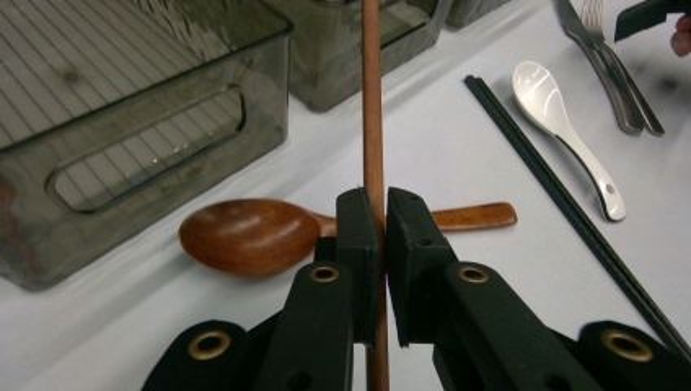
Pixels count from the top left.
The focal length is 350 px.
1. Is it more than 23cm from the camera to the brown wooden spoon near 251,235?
No.
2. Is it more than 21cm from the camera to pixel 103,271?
No.
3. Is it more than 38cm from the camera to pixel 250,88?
No.
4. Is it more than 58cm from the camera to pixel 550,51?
No.
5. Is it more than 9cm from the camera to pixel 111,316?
Yes.
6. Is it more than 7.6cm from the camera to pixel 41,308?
Yes.
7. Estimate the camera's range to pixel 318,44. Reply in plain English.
Somewhere near 20.0cm.
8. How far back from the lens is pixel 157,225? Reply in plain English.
Depth: 18.1cm.
